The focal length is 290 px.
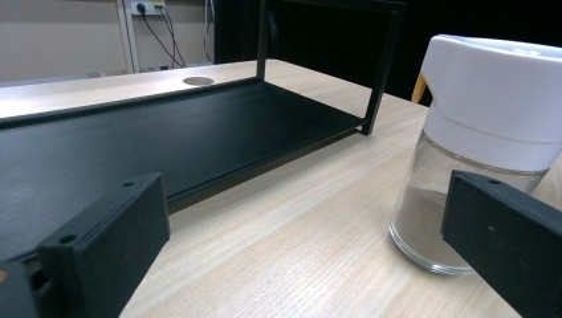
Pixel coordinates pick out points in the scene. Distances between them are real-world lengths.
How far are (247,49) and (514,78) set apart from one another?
4.581 ft

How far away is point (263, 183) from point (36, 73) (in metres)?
1.552

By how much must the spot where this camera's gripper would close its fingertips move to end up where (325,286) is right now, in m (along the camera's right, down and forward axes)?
(0.015, 0.064, 0.047)

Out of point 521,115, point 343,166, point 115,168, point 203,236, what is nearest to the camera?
point 521,115

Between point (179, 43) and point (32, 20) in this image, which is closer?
point (32, 20)

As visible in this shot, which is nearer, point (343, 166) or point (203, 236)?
point (203, 236)

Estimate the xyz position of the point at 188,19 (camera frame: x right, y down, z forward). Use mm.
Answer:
(-532, -812, 1657)

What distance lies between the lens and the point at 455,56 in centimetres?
12.9

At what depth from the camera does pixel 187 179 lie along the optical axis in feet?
0.736

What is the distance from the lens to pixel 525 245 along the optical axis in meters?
0.068

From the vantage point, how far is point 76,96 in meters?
0.378

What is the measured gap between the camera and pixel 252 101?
376 mm

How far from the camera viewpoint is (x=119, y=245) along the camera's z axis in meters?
0.065

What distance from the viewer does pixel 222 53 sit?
1438 millimetres

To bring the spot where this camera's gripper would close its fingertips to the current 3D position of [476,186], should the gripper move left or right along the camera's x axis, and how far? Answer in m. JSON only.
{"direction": "right", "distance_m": 0.047}

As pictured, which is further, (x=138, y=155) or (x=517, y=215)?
(x=138, y=155)

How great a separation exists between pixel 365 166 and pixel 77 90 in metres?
0.393

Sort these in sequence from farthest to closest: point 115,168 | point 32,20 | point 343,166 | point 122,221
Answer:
point 32,20, point 343,166, point 115,168, point 122,221

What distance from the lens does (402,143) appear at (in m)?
0.329

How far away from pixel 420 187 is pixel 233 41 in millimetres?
1383

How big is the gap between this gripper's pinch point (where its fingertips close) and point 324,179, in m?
0.142

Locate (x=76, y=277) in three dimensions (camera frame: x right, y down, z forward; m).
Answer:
(-0.037, 0.022, 0.052)

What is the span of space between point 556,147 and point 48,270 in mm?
177

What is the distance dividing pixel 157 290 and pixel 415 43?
901 millimetres

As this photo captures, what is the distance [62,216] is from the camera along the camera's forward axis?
0.585ft

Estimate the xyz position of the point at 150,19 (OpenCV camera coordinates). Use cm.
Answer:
(-68.7, -74.0, 150.7)

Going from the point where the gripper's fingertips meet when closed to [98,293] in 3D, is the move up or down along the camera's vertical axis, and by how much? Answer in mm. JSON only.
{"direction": "down", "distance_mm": 19}
